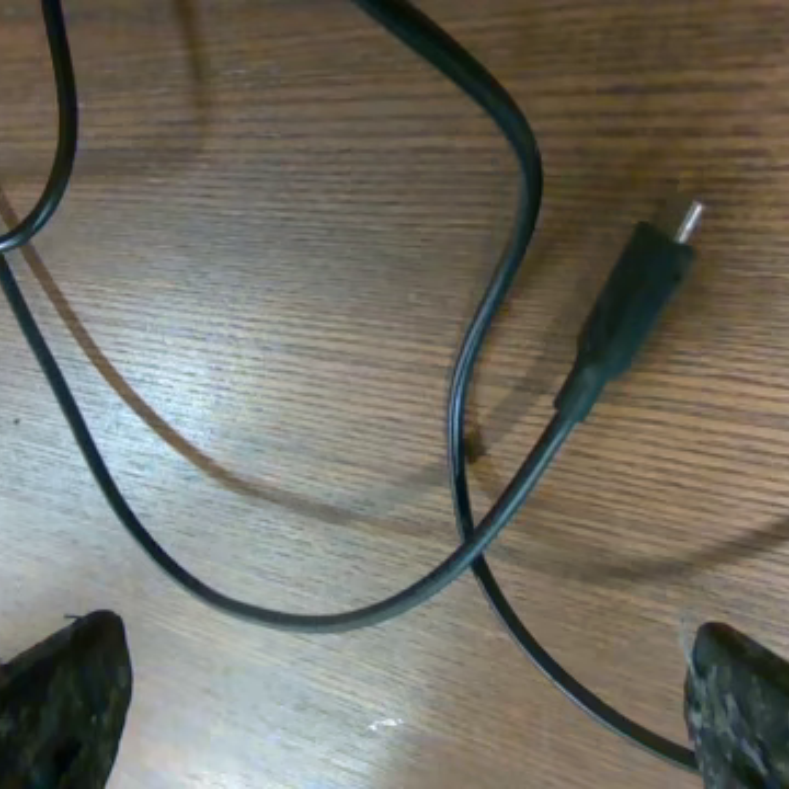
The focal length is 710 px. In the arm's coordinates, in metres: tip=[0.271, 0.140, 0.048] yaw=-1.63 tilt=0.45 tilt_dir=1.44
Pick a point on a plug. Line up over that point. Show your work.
Plug: pixel (656, 259)
Going straight down, the gripper lands at: (537, 472)
Error right in the image ≈ 0.017 m
Error up in the image ≈ 0.043 m
Image right, in the arm's axes = (cos(yaw), sin(yaw)) = (cos(-1.63), sin(-1.63)) = (-0.059, -0.998)
Image up, in the arm's axes = (-sin(yaw), cos(yaw)) = (0.998, -0.059)
Move = error right × image right + error up × image up = 0.017 × (-0.059, -0.998) + 0.043 × (0.998, -0.059) = (0.042, -0.020) m
Goal = tip + move = (0.271, 0.140) + (0.042, -0.020) = (0.313, 0.120) m
Length of the move = √(0.042² + (-0.020)²) = 0.047 m
Lined up already (within 0.02 m)? 0.047 ≥ 0.02, so no
